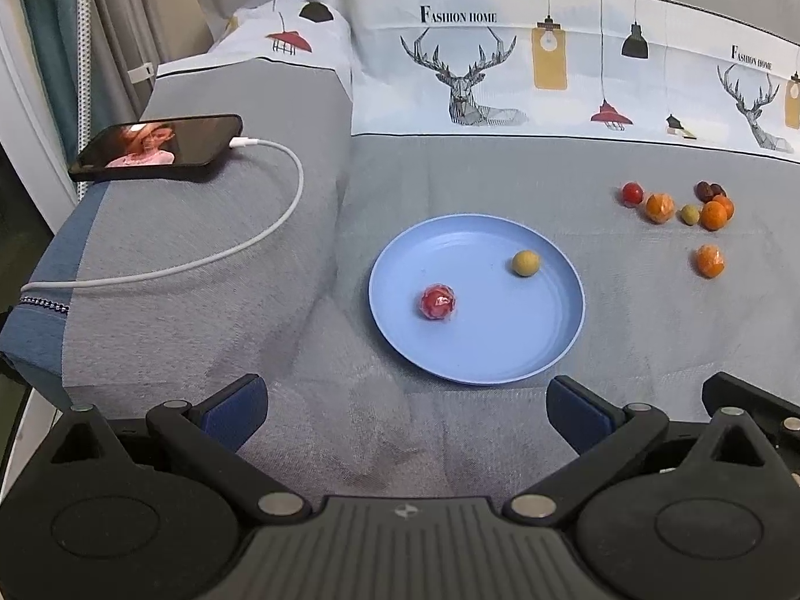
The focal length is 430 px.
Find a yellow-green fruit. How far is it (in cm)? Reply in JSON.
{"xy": [526, 262], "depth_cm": 41.4}
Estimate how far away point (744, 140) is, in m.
0.617
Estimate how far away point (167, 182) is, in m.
0.290
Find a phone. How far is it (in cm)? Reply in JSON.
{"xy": [163, 148], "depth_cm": 30.0}
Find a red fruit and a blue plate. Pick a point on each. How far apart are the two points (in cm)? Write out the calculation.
Red fruit: at (437, 302), depth ≈ 37.8 cm
Blue plate: at (510, 325), depth ≈ 38.7 cm
Gap across the image ≈ 7.2 cm
Depth gap = 38.7 − 37.8 = 0.9 cm
Straight-line distance = √(gap across the image² + depth gap²) = √(7.2² + 0.9²) = 7.3 cm
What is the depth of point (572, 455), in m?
0.307
